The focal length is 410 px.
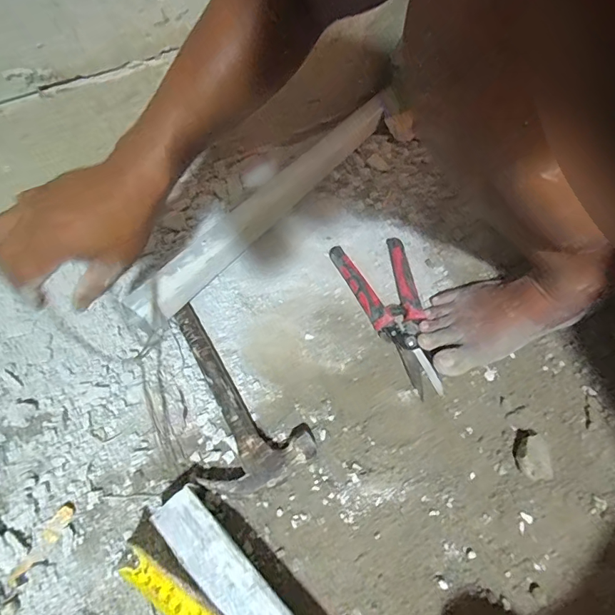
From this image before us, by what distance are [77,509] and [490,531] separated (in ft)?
1.172

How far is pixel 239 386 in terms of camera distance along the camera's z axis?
43.7 cm

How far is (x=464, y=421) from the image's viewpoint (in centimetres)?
42.6

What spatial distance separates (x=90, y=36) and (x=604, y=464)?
673mm

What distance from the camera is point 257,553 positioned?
1.142ft

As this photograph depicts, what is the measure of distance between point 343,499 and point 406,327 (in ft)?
0.665

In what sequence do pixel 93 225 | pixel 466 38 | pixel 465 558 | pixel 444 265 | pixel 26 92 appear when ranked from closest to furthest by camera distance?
pixel 93 225 < pixel 465 558 < pixel 26 92 < pixel 444 265 < pixel 466 38

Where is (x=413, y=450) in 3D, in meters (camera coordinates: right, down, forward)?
(0.101, 0.136, 0.406)

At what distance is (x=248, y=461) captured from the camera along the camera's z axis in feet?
1.222

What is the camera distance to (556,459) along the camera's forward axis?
1.344 ft

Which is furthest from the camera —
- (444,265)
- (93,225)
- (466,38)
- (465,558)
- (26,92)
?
(466,38)

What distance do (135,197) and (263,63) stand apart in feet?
0.493

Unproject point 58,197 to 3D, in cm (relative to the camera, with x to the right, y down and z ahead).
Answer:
(-17.4, -7.7, 27.5)

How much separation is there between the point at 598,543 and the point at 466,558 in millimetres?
116

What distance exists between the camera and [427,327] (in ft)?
1.572

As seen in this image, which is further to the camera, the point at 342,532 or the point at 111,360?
the point at 111,360

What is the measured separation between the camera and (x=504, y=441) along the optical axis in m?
0.415

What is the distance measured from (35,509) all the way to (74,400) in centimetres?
10.1

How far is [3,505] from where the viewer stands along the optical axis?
361mm

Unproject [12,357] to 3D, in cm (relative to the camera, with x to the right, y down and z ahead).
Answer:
(-33.3, 5.6, 45.3)

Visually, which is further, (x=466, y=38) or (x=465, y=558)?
(x=466, y=38)

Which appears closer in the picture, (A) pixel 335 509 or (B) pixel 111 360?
(A) pixel 335 509

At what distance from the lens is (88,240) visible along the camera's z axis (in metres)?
0.276
